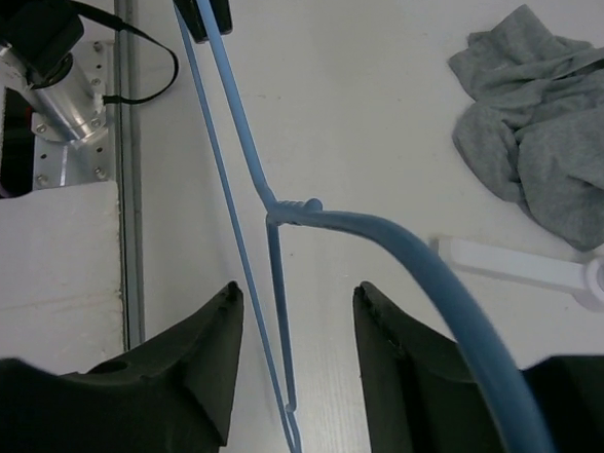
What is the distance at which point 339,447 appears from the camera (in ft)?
1.205

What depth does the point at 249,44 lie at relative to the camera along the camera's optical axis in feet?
1.737

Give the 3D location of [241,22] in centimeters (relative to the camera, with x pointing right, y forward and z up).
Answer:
(-8.1, 54.2, 27.5)

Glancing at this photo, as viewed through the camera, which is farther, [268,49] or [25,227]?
[268,49]

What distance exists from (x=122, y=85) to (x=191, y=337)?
1.593 ft

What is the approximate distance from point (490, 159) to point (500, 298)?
0.519ft

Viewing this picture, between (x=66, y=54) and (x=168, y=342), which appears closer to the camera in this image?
(x=168, y=342)

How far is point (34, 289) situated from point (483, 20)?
0.657 meters

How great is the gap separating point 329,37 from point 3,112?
41.0cm

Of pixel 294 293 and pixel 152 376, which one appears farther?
pixel 294 293

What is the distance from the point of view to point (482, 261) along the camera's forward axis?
42.4 cm

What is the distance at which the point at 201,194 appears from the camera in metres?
0.449

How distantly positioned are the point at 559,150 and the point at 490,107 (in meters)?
0.091

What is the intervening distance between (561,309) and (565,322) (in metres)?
0.013

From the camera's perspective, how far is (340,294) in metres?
0.419

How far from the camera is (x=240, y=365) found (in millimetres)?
387

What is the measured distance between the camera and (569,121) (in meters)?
0.434

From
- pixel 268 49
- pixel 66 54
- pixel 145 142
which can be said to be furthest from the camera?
pixel 268 49

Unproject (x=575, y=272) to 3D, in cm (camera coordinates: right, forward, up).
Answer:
(29.1, 42.4, -4.9)

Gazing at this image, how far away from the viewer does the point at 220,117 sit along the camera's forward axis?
486 mm

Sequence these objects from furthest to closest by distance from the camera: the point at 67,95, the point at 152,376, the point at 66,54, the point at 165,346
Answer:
the point at 67,95 → the point at 66,54 → the point at 165,346 → the point at 152,376

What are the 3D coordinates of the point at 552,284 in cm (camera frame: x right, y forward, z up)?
(26.4, 42.2, -6.1)

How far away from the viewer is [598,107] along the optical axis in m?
0.439
